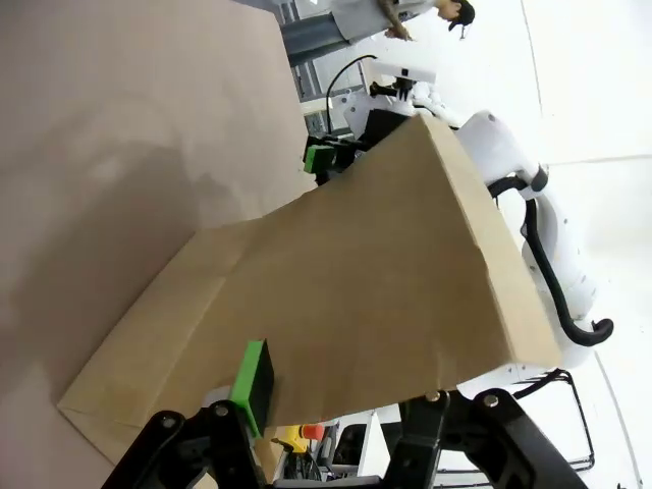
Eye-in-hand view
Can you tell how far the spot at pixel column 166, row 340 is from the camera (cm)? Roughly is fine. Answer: The camera is 22 centimetres from the spot at pixel column 166, row 340.
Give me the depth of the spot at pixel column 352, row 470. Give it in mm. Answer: About 1250 millimetres from the camera.
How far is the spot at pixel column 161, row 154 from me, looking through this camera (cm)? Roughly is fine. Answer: That's 33 centimetres.
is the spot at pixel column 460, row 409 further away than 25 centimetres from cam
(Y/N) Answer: N
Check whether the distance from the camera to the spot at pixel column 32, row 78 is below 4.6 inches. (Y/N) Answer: N
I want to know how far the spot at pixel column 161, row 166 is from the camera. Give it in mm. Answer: Depth: 329 millimetres.
